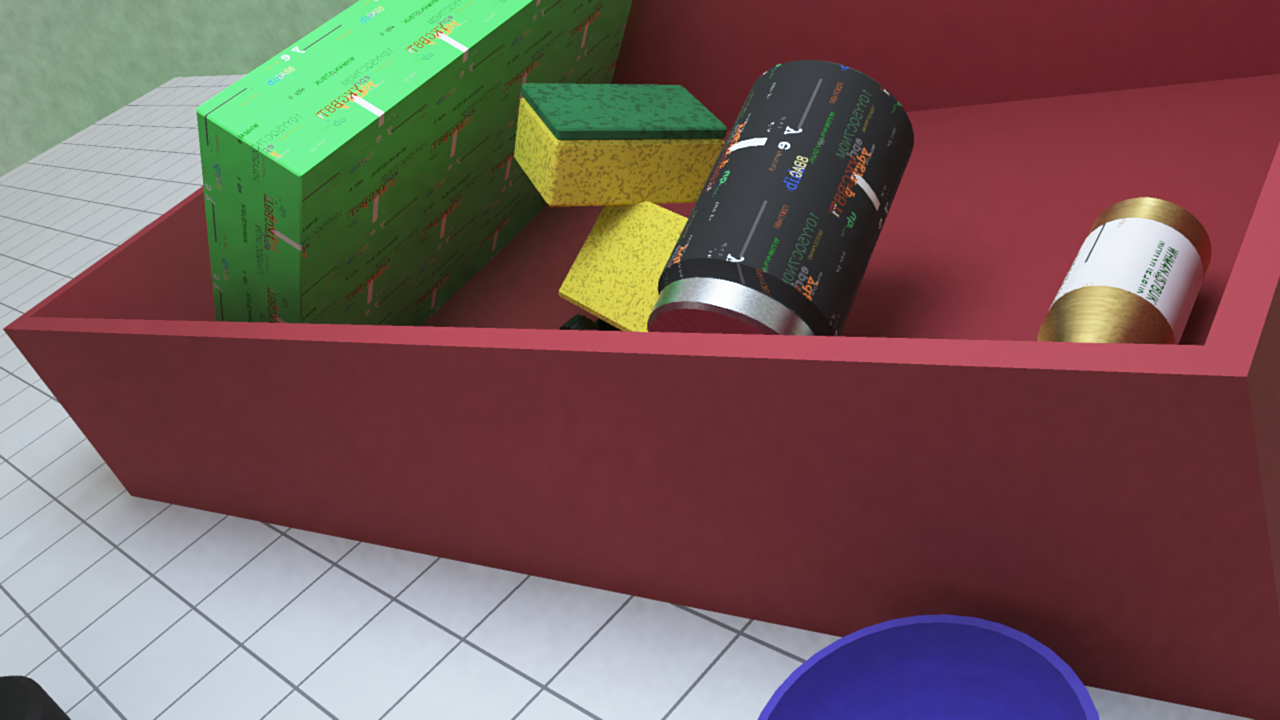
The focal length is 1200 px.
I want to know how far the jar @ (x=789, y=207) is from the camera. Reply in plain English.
The camera is 45.3 centimetres from the jar @ (x=789, y=207).
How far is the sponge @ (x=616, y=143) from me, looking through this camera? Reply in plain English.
Depth: 54.9 centimetres.
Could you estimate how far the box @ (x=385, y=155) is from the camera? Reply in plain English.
I'd say 56.6 centimetres.
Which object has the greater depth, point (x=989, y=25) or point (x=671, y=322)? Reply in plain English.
Looks like point (x=989, y=25).
